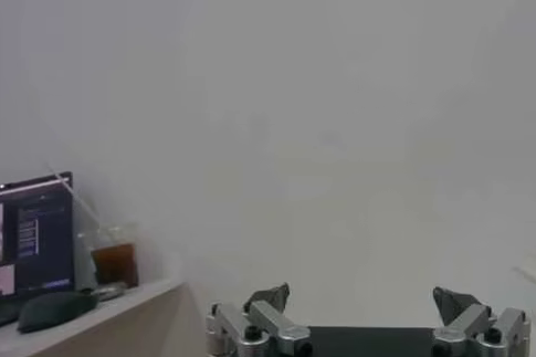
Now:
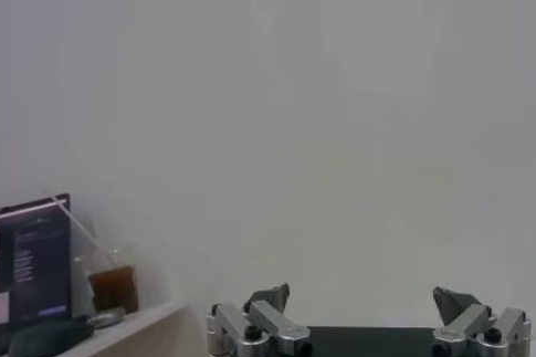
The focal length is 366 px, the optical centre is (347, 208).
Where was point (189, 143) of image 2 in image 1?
[189, 125]
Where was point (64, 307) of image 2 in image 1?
[68, 280]
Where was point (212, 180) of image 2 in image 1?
[211, 163]
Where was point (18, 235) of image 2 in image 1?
[22, 211]
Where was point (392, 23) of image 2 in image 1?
[390, 14]
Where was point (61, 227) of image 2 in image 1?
[64, 204]
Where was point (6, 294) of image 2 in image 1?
[11, 267]
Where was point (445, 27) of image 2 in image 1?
[441, 19]
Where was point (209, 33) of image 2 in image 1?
[210, 17]
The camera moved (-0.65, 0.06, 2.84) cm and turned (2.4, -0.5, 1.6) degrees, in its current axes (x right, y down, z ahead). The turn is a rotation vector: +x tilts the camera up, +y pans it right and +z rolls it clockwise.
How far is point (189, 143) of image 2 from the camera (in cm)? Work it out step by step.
In image 1: (189, 125)
Lens distortion: small
With the camera's turn undone = (189, 125) rotated by (-2.4, 0.5, -1.6) degrees = (192, 146)
Shift in x = 192 − 189 = 3 px, too small to triangulate
Depth by eye ≈ 70.1 cm
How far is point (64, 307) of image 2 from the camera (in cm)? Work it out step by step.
In image 1: (68, 280)
Lens distortion: small
With the camera's turn undone = (68, 280) rotated by (-2.4, 0.5, -1.6) degrees = (73, 303)
Shift in x = 73 − 64 = 9 px, too small to triangulate
Depth by eye ≈ 66.6 cm
